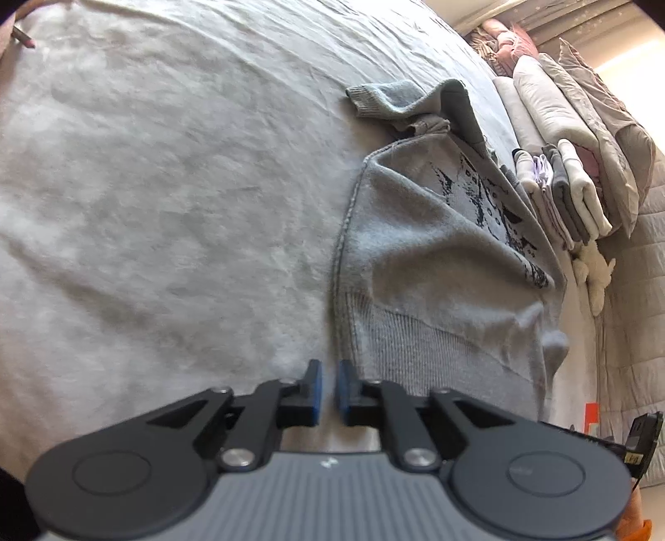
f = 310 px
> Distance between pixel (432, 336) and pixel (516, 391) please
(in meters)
0.159
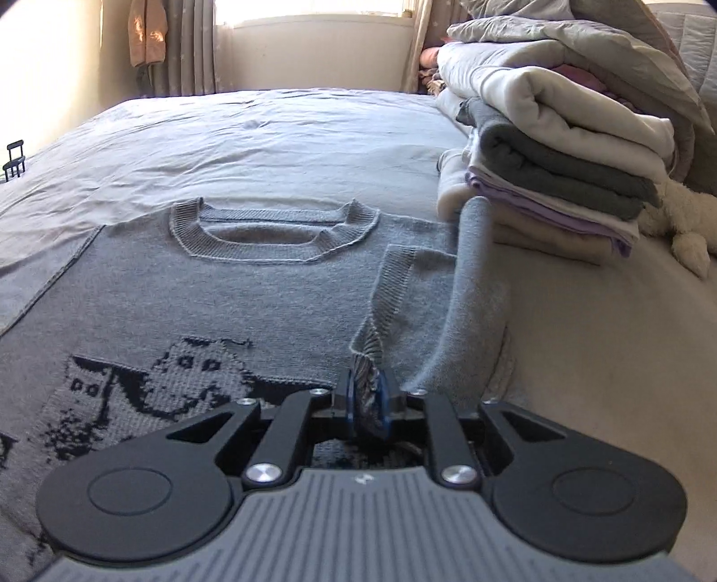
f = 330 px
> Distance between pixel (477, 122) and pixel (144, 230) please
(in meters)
0.320
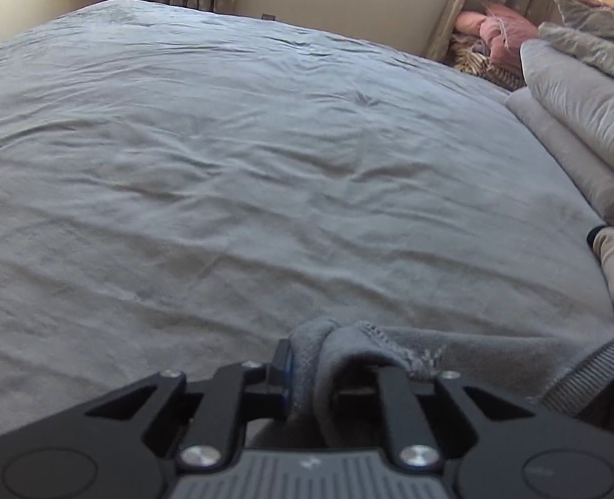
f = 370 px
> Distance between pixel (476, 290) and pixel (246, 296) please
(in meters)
0.187
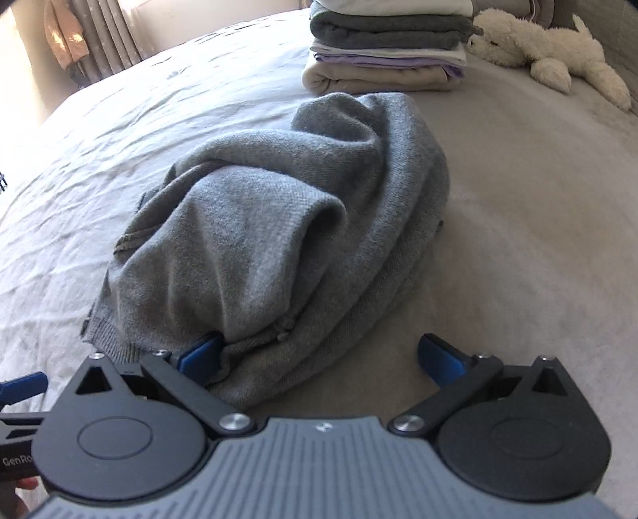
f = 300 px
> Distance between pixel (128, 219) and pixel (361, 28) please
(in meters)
0.302
